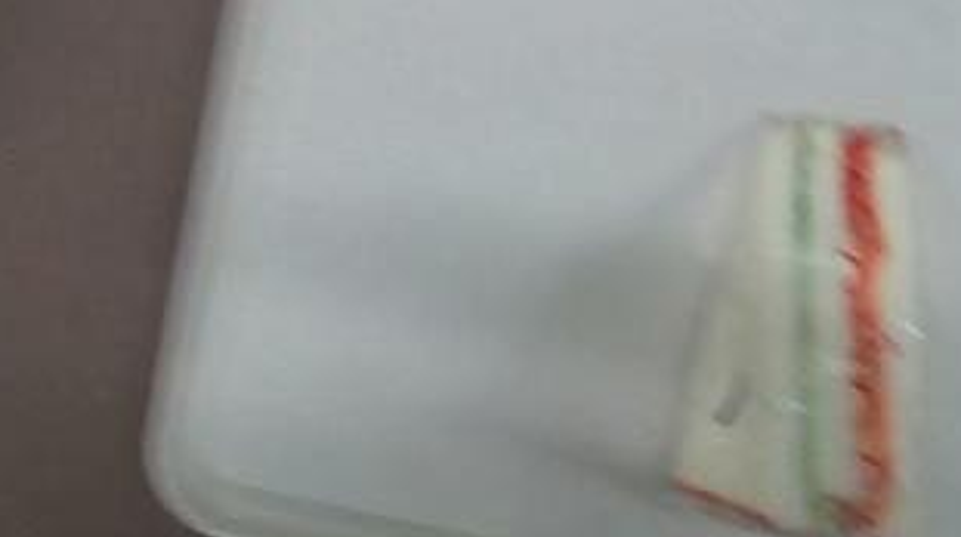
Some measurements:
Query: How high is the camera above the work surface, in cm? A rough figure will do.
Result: 41 centimeters
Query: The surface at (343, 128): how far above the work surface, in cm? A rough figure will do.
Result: 0 centimeters
